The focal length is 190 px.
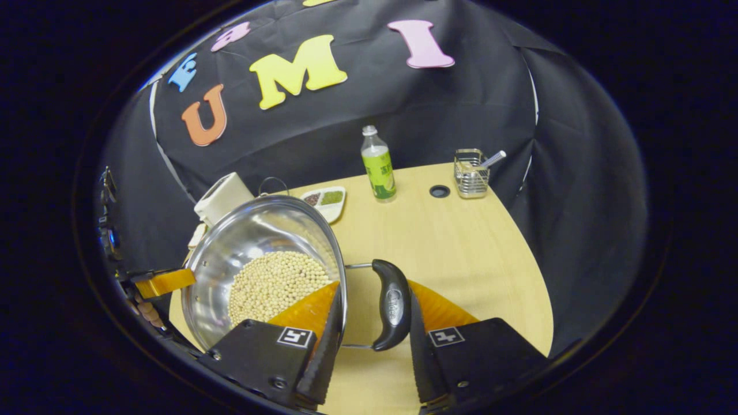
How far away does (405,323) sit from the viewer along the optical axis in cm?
9.6

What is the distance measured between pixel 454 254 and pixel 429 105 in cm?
56.5

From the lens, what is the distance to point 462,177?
1.288 feet

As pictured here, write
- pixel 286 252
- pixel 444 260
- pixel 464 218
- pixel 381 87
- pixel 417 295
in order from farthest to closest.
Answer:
pixel 381 87 > pixel 464 218 > pixel 444 260 > pixel 286 252 > pixel 417 295

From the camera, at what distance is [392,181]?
45.0 centimetres

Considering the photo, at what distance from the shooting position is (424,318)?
87mm

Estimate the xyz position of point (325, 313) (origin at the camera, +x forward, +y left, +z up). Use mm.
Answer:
(94, 27, -69)

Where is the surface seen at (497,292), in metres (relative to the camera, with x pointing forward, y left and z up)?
(0.229, -0.211, -0.152)

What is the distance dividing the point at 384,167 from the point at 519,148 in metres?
0.68

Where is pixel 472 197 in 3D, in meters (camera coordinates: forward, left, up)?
(0.418, -0.257, 0.040)

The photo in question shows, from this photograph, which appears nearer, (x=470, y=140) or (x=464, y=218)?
(x=464, y=218)

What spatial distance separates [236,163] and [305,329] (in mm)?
894

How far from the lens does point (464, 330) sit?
65 millimetres

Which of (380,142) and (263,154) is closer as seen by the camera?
(380,142)

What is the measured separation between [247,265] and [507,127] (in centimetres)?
93.4

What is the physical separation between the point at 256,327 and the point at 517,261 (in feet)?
1.27

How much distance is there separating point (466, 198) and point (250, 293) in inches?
19.57

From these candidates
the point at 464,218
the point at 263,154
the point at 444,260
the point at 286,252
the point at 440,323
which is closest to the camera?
the point at 440,323

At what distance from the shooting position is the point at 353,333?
240mm

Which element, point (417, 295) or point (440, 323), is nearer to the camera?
point (440, 323)

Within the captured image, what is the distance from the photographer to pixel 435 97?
50.5 centimetres

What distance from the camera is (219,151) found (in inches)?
23.68

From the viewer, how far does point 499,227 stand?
32.8 centimetres
